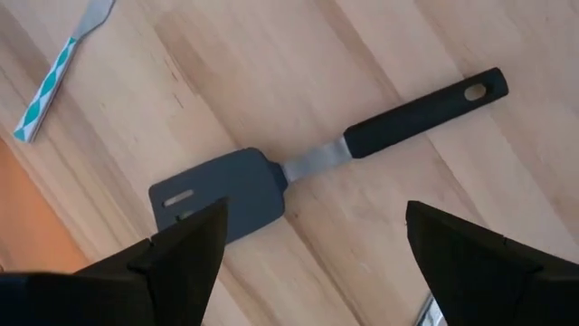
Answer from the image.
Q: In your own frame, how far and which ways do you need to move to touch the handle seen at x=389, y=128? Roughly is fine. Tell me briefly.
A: The handle seen at x=389, y=128 is 3 inches right, 0 inches up and 5 inches forward.
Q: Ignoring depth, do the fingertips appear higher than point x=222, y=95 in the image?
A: No.
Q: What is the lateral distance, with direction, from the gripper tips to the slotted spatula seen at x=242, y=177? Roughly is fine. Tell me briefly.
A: 2 inches left or so.
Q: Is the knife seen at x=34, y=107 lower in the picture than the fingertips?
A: No.
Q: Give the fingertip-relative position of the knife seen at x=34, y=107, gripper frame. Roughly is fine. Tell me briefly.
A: The fingertips need to go 10 inches left, 0 inches up and 8 inches forward.
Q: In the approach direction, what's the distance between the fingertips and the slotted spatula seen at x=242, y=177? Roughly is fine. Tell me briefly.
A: About 5 inches along the axis.
